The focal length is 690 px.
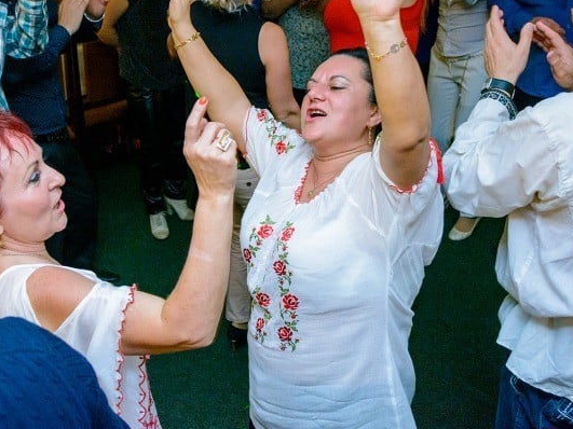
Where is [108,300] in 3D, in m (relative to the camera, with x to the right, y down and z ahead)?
(-0.30, 0.15, 1.16)

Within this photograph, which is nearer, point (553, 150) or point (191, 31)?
point (553, 150)

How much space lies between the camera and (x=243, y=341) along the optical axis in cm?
276

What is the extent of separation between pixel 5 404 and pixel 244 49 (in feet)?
5.70

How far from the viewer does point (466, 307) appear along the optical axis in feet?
9.96

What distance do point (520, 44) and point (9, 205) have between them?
49.6 inches

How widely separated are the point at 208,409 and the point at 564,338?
1257 millimetres

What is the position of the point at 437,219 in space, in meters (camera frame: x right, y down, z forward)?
(0.32, 0.01, 1.54)

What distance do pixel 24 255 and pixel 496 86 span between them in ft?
3.88

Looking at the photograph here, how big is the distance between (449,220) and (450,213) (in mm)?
57

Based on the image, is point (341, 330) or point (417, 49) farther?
point (417, 49)

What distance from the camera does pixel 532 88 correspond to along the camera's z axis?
2.91 metres

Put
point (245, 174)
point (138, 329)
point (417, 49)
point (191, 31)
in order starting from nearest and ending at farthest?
point (138, 329) < point (191, 31) < point (245, 174) < point (417, 49)

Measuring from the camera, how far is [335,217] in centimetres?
150

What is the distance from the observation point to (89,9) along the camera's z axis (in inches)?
108

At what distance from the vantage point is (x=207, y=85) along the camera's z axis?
183 cm

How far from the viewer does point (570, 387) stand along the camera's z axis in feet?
5.79

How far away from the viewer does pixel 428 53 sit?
3632 mm

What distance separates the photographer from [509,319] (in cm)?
184

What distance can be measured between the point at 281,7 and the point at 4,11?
1.58 m

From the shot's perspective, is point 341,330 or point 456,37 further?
point 456,37

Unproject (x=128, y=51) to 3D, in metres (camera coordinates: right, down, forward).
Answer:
(-0.77, -0.80, 3.30)

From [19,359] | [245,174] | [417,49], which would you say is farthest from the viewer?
[417,49]
